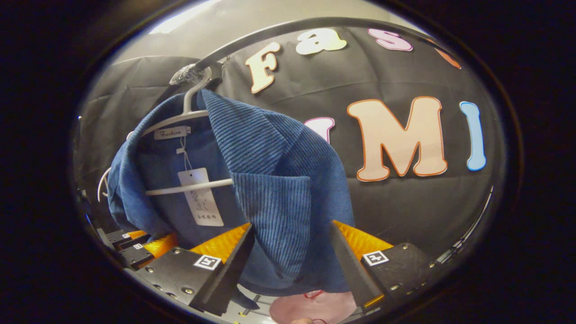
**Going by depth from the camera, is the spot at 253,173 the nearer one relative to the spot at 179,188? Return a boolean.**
True

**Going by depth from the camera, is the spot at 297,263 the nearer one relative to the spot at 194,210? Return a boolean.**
True

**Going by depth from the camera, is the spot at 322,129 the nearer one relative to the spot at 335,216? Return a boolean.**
False

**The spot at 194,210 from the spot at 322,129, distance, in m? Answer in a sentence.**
Taking depth into account, the spot at 194,210 and the spot at 322,129 are 0.467 m apart.

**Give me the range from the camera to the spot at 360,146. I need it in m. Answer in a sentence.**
Seen from the camera, the spot at 360,146 lies at a depth of 0.426 m.

